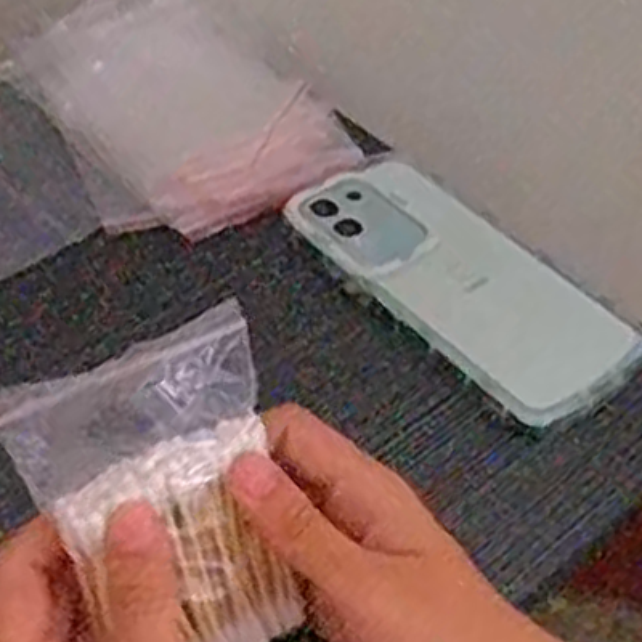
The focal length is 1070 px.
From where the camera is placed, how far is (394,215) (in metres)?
0.492

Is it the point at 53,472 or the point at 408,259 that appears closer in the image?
the point at 53,472

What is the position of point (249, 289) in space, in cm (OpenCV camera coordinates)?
(-3.2, -1.4, 49.0)

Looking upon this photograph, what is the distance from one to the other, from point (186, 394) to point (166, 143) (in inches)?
8.69

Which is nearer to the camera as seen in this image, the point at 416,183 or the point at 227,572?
the point at 227,572

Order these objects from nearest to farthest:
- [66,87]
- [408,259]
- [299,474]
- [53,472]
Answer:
[53,472] → [299,474] → [408,259] → [66,87]

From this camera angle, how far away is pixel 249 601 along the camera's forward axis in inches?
13.04

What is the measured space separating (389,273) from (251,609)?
0.182 meters

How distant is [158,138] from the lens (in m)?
0.512

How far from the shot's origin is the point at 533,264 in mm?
474

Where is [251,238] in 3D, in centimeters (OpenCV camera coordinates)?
(-3.1, -3.7, 48.8)

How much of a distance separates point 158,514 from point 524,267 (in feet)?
0.762

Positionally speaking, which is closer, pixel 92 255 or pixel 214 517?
pixel 214 517

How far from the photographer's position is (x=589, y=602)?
2.930 ft

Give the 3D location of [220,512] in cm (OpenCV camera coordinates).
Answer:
(-3.1, 5.8, 32.5)

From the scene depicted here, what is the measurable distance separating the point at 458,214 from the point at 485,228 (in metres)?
0.014

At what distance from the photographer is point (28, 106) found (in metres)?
0.541

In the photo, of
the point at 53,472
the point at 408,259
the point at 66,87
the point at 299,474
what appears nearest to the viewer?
the point at 53,472

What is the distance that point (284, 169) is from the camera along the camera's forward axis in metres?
0.510

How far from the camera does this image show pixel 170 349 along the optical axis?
319 millimetres

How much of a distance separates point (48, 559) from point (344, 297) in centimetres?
20.0

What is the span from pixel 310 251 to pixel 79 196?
0.374ft

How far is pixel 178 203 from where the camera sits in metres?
0.493
